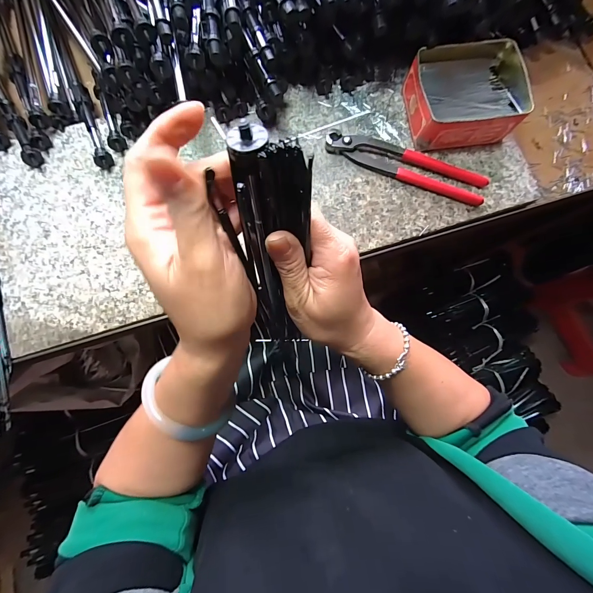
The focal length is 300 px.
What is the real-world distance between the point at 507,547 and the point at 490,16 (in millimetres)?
472

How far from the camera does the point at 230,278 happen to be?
14.8 cm

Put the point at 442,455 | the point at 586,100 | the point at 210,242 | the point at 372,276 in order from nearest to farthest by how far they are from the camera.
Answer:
the point at 210,242
the point at 442,455
the point at 586,100
the point at 372,276

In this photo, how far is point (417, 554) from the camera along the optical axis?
181mm

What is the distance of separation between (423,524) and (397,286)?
87.1cm

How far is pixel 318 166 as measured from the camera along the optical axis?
1.182 ft

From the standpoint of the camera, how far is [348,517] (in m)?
0.212

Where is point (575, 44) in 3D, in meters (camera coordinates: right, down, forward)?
(0.396, -0.358, 0.422)

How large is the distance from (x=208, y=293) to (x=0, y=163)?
402 millimetres

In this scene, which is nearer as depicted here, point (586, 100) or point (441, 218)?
point (441, 218)

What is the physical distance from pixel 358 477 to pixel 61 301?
1.155ft

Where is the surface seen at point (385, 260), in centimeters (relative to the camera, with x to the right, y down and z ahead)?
(30.9, -12.5, 103.2)

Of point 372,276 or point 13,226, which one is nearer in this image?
point 13,226

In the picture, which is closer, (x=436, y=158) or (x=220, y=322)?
(x=220, y=322)

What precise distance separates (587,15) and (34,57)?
704 mm

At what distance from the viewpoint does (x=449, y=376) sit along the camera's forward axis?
274mm

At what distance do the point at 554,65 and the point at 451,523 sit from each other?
23.30 inches

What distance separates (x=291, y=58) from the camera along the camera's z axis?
34.5 centimetres

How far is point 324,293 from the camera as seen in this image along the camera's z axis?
0.192 m

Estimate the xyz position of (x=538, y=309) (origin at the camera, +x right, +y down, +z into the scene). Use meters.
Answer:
(0.886, 0.048, 1.089)

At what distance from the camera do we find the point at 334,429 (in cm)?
34.2

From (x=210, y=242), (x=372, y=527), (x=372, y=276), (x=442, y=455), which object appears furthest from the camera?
(x=372, y=276)

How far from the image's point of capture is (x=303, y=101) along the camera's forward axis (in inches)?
14.72
